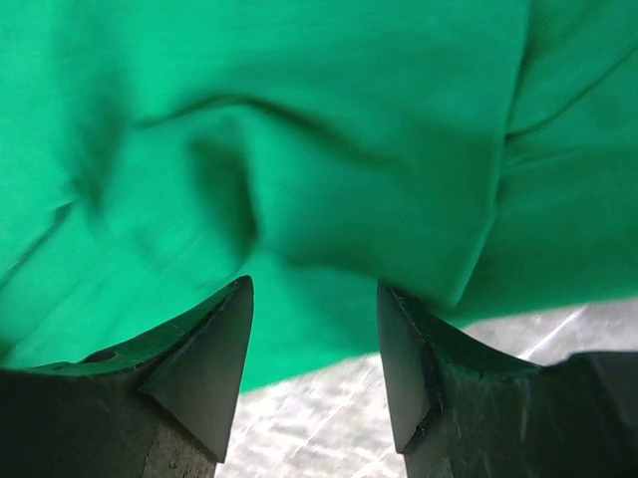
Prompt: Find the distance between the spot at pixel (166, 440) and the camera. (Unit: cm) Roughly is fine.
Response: 7 cm from the camera.

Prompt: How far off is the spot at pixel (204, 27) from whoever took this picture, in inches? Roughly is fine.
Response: Roughly 5 in.

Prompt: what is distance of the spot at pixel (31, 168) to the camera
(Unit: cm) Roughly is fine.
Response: It's 18 cm away.

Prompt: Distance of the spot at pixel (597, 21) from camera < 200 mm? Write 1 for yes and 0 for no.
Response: 1

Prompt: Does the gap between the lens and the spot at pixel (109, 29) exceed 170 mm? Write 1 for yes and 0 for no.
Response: 0

